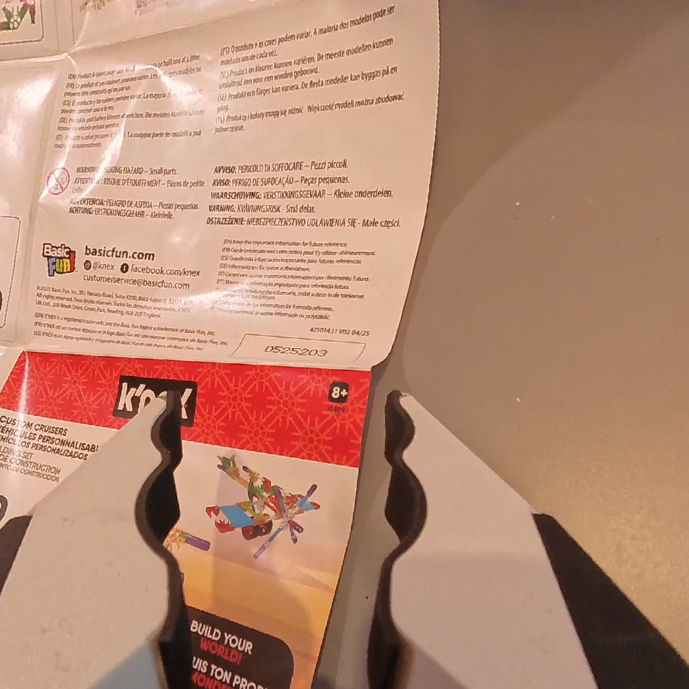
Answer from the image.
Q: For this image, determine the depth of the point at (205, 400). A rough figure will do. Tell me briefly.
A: About 0.21 m from the camera.
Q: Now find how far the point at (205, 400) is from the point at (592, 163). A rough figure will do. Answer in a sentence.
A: I get 0.16 m.
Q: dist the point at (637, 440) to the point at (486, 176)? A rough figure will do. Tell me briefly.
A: Straight line: 0.11 m.
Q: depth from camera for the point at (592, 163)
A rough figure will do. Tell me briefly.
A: Close to 0.20 m.
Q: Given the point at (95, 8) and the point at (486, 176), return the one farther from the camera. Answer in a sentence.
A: It would be the point at (95, 8).
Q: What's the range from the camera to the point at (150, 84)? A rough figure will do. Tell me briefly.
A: Approximately 0.27 m.
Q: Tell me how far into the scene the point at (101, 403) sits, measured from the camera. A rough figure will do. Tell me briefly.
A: Roughly 0.22 m.
